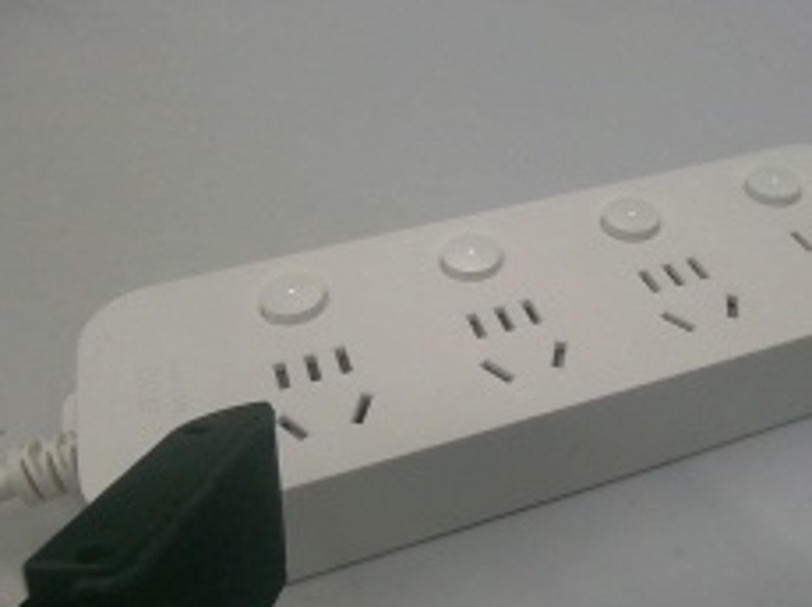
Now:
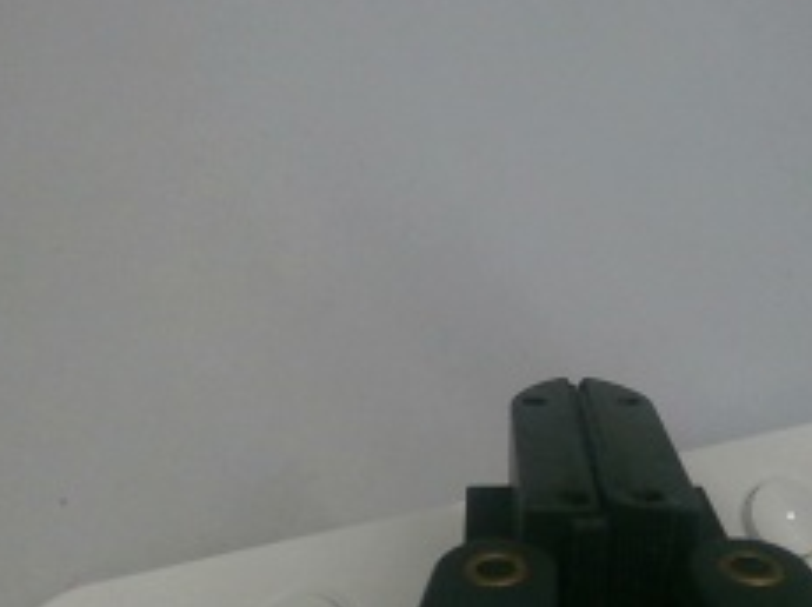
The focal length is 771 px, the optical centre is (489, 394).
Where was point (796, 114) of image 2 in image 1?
[650, 76]
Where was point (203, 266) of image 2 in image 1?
[218, 192]
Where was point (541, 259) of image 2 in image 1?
[465, 167]
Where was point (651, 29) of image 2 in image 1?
[537, 44]
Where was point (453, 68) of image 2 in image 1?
[393, 77]
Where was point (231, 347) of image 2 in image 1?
[240, 231]
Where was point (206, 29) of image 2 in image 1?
[214, 75]
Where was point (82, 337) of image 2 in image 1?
[133, 235]
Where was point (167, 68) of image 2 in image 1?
[187, 97]
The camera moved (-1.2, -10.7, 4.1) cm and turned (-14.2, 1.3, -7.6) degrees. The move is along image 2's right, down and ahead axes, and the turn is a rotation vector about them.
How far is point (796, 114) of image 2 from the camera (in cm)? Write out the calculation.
In image 1: (650, 76)
Lens distortion: small
Corrected for the turn = (650, 76) rotated by (14.2, -1.3, 7.6) degrees = (714, -147)
Parallax in y = -147 − 114 = -261 px
Pixels from centre = -147 − 394 = -541 px
Depth = (focal length × move down − pixels from centre × move ahead) / parallax = (771 × (-10.7) − (-541) × 4.1) / (-261) = (-8249.7 − (-2218.1)) / (-261) = -6031.6 / (-261) = 23.1 cm
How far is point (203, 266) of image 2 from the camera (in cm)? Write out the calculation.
In image 1: (218, 192)
Lens distortion: small
Corrected for the turn = (218, 192) rotated by (14.2, -1.3, 7.6) degrees = (213, -75)
Parallax in y = -75 − 266 = -341 px
Pixels from centre = -75 − 394 = -469 px
Depth = (focal length × move down − pixels from centre × move ahead) / parallax = (771 × (-10.7) − (-469) × 4.1) / (-341) = (-8249.7 − (-1922.9)) / (-341) = -6326.8 / (-341) = 18.6 cm
